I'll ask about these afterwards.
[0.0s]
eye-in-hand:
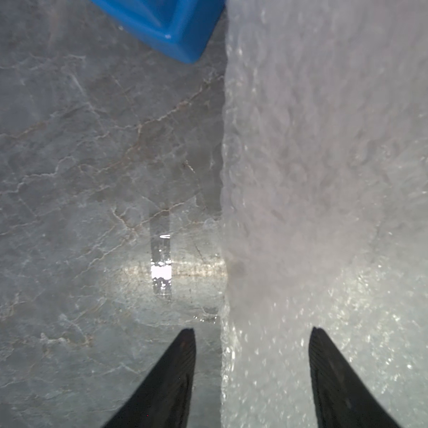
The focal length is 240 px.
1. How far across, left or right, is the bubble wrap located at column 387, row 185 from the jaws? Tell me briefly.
68 millimeters to the right or so.
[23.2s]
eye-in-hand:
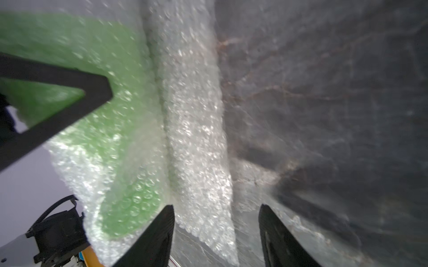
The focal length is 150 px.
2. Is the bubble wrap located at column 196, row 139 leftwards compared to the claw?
Yes.
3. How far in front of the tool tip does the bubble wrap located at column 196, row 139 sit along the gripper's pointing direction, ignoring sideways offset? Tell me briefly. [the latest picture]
Around 57 millimeters to go.
